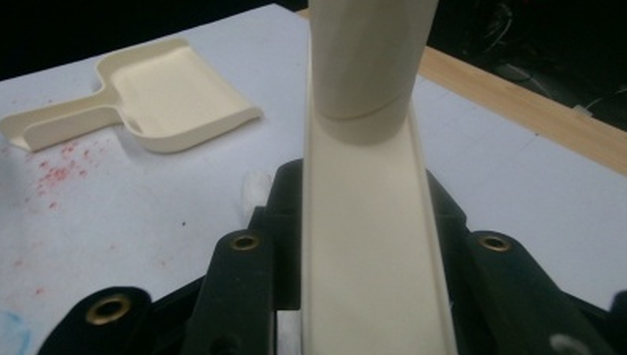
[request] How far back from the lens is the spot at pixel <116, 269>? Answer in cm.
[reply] 20.7 cm from the camera.
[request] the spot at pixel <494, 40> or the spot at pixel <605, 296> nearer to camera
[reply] Should be the spot at pixel <605, 296>.
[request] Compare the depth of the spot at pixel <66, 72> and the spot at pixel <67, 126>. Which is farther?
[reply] The spot at pixel <66, 72> is further.
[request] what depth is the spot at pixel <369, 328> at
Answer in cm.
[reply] Estimated at 6.5 cm.
